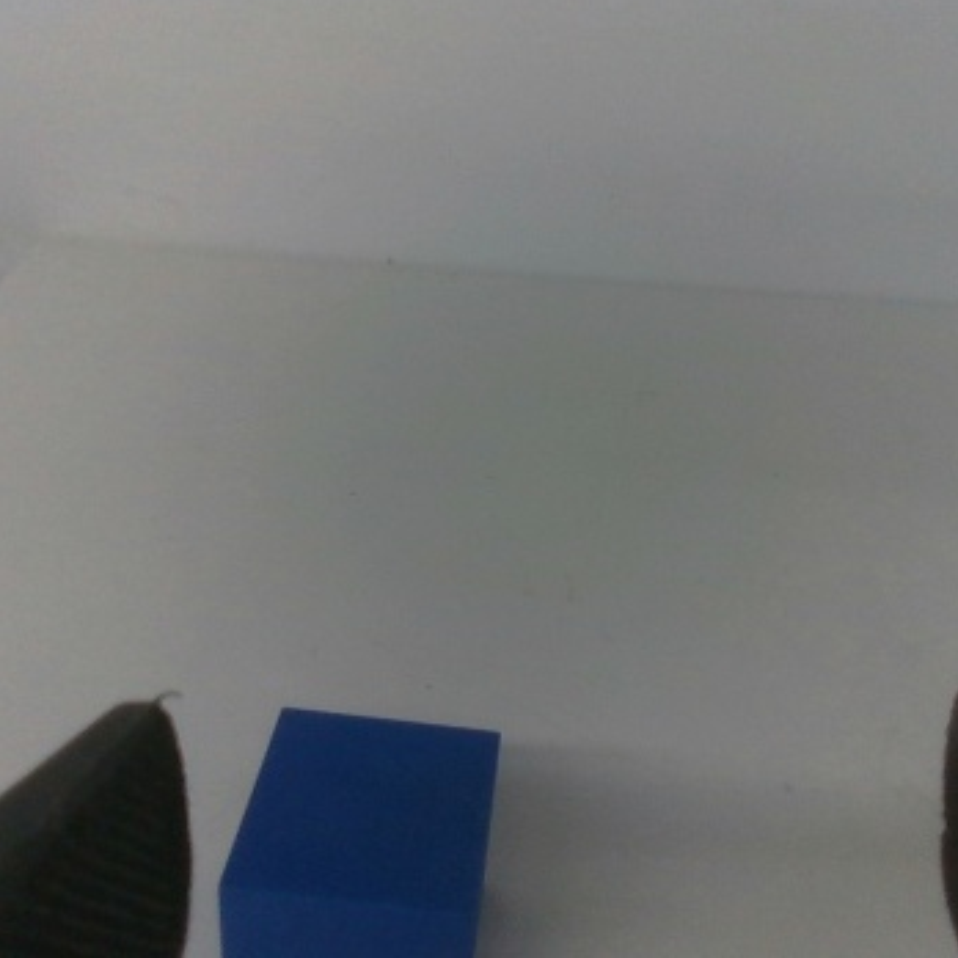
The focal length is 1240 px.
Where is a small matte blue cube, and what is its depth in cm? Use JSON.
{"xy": [353, 874], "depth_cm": 24.9}
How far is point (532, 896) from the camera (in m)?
0.310
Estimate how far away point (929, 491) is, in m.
0.480
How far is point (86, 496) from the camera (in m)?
0.436
